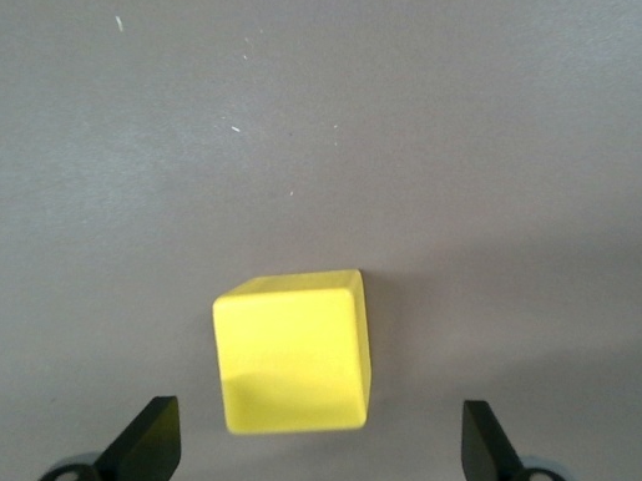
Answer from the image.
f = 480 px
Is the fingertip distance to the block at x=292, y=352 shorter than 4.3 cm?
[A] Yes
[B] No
[A] Yes
